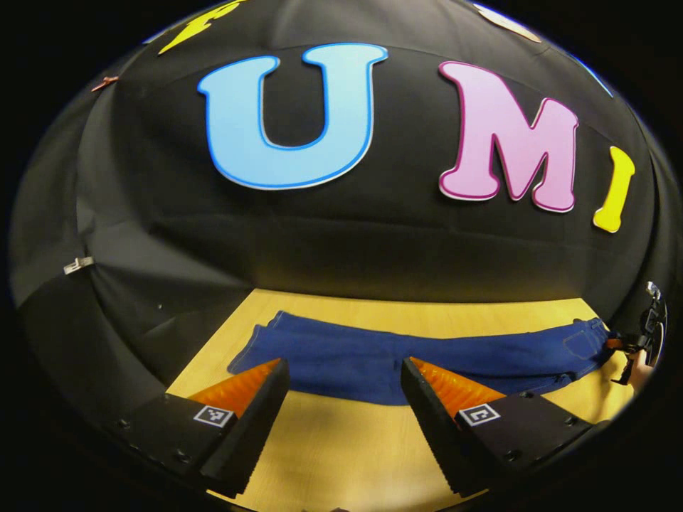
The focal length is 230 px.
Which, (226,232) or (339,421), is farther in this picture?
(226,232)

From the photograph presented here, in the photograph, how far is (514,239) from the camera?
1.148 feet

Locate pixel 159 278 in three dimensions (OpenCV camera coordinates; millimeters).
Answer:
(-491, 65, 468)

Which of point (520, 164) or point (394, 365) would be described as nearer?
point (520, 164)

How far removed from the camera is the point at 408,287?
507mm

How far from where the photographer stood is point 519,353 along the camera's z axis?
0.321m

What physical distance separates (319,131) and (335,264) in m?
0.298

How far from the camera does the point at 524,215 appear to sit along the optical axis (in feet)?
1.020

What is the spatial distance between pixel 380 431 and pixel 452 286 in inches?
14.90

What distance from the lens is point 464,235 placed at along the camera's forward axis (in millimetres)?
365

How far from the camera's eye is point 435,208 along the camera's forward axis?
33.7 cm

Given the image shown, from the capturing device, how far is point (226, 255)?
1.636 feet

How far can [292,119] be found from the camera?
0.901 feet

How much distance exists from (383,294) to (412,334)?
13.5 centimetres

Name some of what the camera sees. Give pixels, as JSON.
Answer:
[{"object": "wooden table", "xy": [346, 456]}, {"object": "small clip", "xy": [77, 265]}]

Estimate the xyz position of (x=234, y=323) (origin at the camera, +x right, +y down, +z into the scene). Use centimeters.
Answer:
(-26.6, 18.7, 49.8)

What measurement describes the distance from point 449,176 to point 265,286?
52.8 cm

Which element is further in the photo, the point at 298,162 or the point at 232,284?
the point at 232,284
